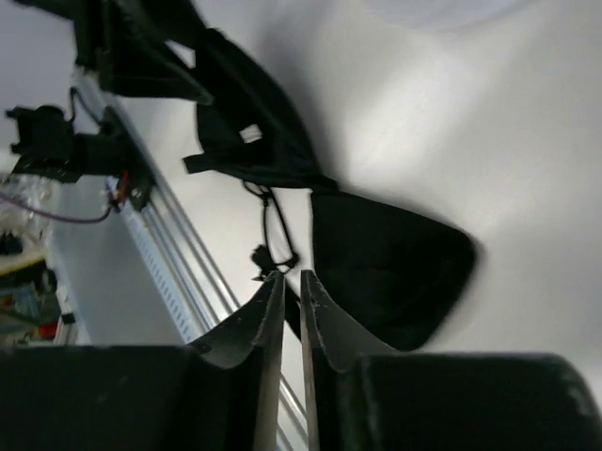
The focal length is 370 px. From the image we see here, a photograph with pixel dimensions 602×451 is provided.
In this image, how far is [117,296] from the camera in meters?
0.640

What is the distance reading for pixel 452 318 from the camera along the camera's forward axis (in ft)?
0.785

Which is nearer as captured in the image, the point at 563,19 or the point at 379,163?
the point at 563,19

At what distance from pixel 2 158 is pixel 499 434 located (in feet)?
1.837

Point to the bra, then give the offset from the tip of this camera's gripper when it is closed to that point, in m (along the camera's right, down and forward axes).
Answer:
[386, 263], offset (0.061, 0.003, 0.101)

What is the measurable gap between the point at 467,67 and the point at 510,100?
33 millimetres

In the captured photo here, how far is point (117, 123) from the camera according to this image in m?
0.574

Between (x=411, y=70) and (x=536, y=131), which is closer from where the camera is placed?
(x=536, y=131)

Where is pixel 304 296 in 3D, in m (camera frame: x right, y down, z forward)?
(0.001, 0.021, 0.113)

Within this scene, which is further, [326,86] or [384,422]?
[326,86]

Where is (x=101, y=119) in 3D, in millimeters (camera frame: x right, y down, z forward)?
(-348, -190, 636)

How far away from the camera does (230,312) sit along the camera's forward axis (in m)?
0.412

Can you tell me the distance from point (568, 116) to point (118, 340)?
0.703 m

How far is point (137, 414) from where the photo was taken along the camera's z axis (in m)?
0.031

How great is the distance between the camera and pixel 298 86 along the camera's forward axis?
1.041ft

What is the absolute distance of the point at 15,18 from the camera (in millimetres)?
631

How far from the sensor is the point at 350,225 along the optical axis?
0.869ft

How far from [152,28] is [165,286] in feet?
1.172
